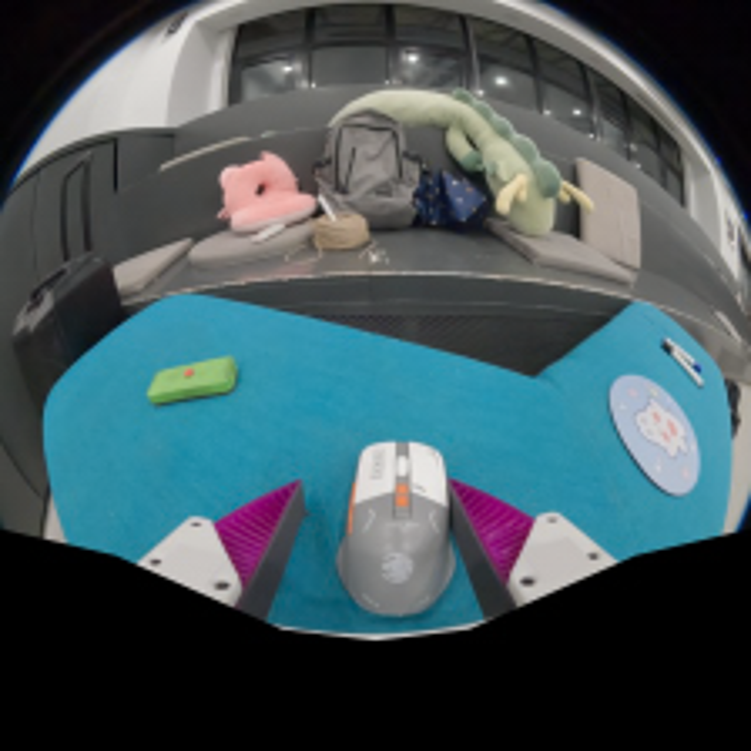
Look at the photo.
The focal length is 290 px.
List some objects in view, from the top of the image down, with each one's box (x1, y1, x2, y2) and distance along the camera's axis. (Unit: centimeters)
- gray backpack: [315, 111, 422, 228], 73.8 cm
- pink plush toy: [218, 151, 315, 235], 82.2 cm
- dark blue bag: [412, 171, 489, 231], 81.0 cm
- gray cushion: [486, 218, 634, 285], 70.2 cm
- gray cushion: [188, 221, 312, 268], 65.5 cm
- gray cushion: [114, 238, 194, 295], 62.4 cm
- green case: [148, 355, 238, 406], 27.1 cm

